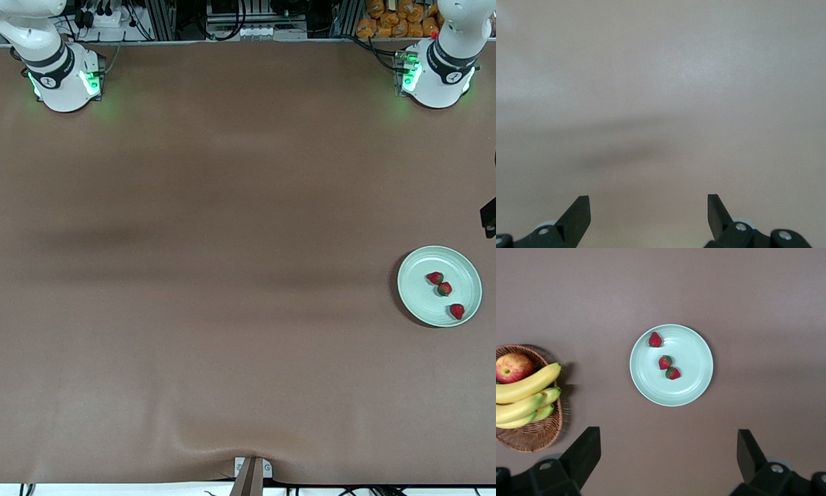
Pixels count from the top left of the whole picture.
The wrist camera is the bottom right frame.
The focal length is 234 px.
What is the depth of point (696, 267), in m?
0.55
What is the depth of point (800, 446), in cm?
59.1
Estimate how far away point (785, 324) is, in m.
0.56
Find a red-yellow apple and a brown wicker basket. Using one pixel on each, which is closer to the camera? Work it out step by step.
Red-yellow apple: at (512, 368), depth ~ 52.9 cm
Brown wicker basket: at (531, 433), depth ~ 61.7 cm
Comparison: 52.9 < 61.7
Answer: red-yellow apple
